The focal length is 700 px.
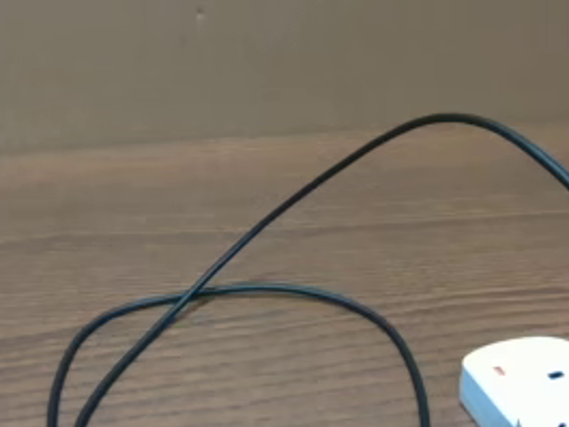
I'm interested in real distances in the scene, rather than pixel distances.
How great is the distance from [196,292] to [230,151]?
21.2cm

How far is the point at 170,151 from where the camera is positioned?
61.4 cm

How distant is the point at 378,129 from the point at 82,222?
286 mm

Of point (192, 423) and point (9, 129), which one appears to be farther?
point (9, 129)

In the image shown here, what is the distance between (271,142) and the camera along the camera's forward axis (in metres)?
0.62

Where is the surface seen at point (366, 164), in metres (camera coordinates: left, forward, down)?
(-0.067, 0.587, -0.042)

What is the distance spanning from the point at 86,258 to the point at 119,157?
157 millimetres

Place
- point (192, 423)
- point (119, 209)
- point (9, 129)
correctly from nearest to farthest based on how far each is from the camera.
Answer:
point (192, 423), point (119, 209), point (9, 129)

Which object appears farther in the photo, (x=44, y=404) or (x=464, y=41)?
(x=464, y=41)

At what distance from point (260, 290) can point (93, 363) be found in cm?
11.1

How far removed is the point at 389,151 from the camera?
0.61 m

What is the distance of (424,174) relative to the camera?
0.57 meters

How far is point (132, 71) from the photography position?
1.965ft

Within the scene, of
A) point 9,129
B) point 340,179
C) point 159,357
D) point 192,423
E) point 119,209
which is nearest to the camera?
point 192,423

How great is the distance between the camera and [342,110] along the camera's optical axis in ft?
2.10

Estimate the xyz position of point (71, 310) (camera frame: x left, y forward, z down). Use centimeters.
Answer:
(12.9, 41.9, 5.8)

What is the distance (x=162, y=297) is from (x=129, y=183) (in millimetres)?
163

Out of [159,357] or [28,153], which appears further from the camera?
[28,153]

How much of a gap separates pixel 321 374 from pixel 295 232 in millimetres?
141

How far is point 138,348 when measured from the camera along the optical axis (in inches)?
15.22

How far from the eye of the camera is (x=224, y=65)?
60.7 centimetres

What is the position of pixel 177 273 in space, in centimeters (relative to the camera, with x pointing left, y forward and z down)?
(7.0, 45.2, 3.8)

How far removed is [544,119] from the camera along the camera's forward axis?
66.5cm
